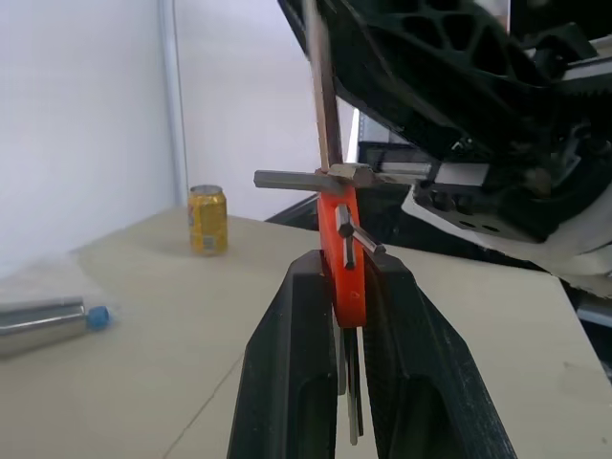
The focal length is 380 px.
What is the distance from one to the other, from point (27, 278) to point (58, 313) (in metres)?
0.109

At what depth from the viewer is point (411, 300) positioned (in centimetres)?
7.1

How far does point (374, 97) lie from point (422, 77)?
0.019 meters

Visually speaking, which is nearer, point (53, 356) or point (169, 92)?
point (53, 356)

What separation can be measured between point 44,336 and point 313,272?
0.441 metres

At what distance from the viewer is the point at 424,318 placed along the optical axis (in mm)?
68

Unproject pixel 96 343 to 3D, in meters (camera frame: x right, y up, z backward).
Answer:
(-0.238, -0.128, -0.424)

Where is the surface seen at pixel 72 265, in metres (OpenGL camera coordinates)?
(-0.325, -0.047, -0.519)

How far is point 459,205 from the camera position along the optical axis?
0.105 meters

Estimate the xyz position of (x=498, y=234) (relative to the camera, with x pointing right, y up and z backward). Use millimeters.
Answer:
(59, -1, -116)

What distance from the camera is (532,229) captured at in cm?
10.7

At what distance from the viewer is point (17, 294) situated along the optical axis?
442 millimetres

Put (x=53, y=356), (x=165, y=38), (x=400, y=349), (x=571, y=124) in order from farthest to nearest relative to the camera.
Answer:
(x=165, y=38) → (x=53, y=356) → (x=571, y=124) → (x=400, y=349)

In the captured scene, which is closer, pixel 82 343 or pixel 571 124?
pixel 571 124

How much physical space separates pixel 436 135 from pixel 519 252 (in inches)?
2.18

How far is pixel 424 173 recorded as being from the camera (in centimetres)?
11.9

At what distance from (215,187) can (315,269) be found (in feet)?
1.929

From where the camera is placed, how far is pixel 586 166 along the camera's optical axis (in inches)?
3.97

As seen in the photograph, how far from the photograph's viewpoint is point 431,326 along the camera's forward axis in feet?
0.219

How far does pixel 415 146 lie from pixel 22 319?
0.449 m

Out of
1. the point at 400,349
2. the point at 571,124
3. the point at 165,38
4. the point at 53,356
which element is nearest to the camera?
the point at 400,349

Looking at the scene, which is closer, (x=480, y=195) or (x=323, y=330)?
(x=323, y=330)

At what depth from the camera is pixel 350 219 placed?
80 mm
